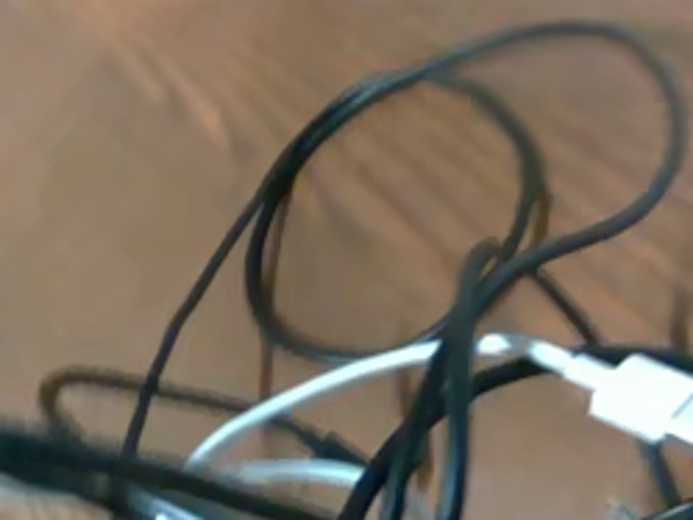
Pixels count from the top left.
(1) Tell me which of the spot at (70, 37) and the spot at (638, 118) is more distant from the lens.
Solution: spot at (70, 37)
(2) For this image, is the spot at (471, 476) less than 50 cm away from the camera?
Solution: yes
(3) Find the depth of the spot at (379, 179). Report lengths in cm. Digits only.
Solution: 36.3
